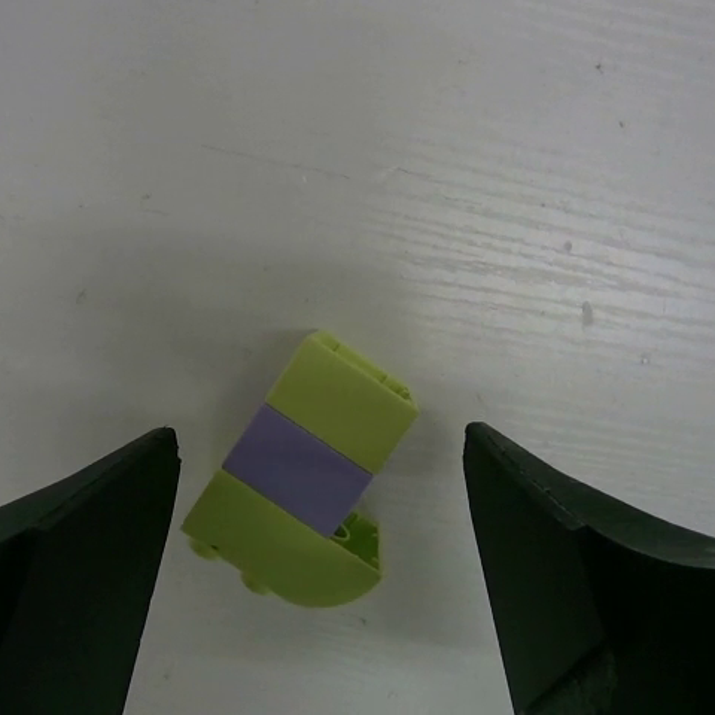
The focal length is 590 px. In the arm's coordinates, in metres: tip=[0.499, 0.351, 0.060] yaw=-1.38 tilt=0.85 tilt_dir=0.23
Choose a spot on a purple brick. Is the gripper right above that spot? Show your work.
Purple brick: pixel (276, 458)
Spot straight below the gripper: (320, 437)
Error right in the picture ~ -0.010 m
Error up in the picture ~ -0.004 m
Picture right, in the arm's axes = (cos(yaw), sin(yaw)) = (cos(-1.38), sin(-1.38)) = (0.190, -0.982)
Picture up, in the arm's axes = (-sin(yaw), cos(yaw)) = (0.982, 0.190)
Move = error right * picture right + error up * picture up = -0.010 * (0.190, -0.982) + (-0.004) * (0.982, 0.190) = (-0.006, 0.009) m
Goal = tip + move = (0.499, 0.351) + (-0.006, 0.009) = (0.493, 0.360) m
Length of the move = sqrt((-0.006)**2 + 0.009**2) = 0.011 m
Lined up (within 0.02 m)? 0.011 < 0.02, so yes
